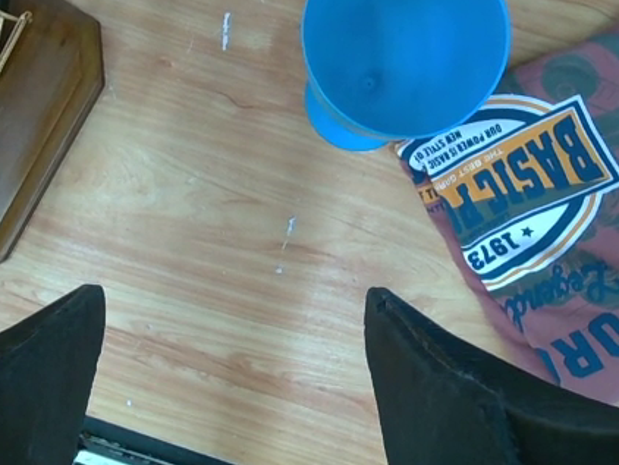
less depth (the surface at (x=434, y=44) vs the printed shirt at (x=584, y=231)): the surface at (x=434, y=44)
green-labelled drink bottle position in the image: not in this picture
